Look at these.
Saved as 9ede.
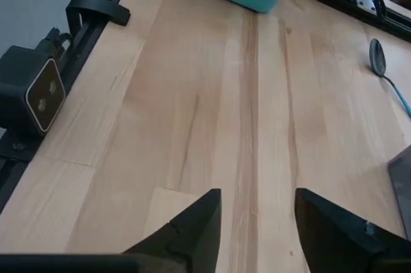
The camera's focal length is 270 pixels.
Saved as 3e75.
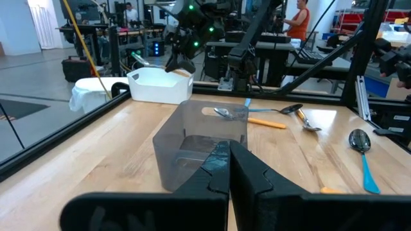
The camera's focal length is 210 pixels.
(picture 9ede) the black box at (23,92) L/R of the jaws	left
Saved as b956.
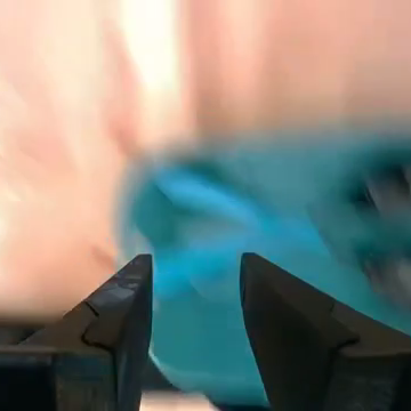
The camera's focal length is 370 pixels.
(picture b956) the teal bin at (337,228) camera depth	10.2 in
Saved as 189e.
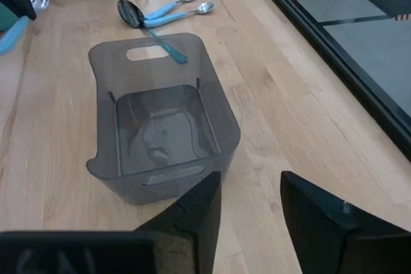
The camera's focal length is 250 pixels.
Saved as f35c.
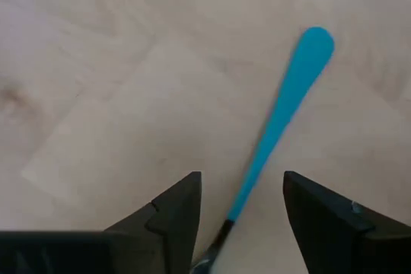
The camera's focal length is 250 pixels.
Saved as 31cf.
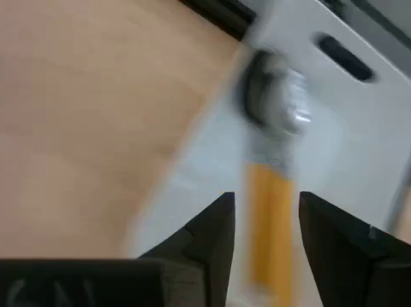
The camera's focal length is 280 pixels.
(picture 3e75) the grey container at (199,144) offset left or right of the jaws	left 1.0 in
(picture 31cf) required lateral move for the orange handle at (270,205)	right
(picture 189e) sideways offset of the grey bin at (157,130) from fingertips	left 4.1 in
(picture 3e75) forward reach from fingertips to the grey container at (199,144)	11.8 in
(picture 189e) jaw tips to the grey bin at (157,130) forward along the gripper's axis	8.5 in
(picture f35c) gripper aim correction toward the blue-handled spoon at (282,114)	right 0.9 in; up 0.8 in
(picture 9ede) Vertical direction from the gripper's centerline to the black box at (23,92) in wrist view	up
